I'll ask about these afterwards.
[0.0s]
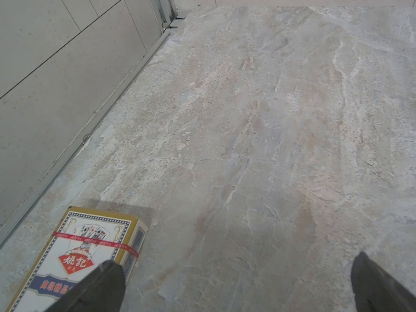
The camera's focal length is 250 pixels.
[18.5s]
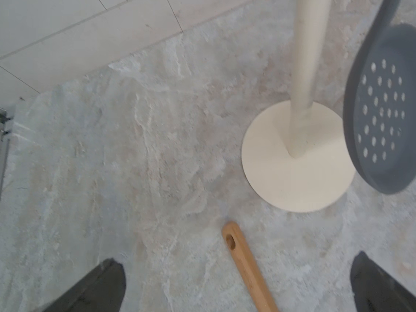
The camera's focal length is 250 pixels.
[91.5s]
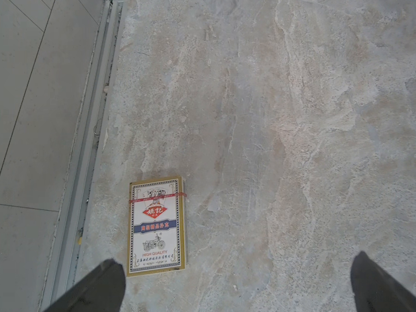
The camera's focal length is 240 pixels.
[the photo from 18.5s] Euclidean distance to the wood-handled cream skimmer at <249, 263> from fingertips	0.174 m
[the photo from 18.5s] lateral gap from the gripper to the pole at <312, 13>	0.039 m to the right
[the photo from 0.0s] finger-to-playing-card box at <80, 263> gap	0.121 m
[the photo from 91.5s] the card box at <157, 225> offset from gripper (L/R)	0.084 m to the left
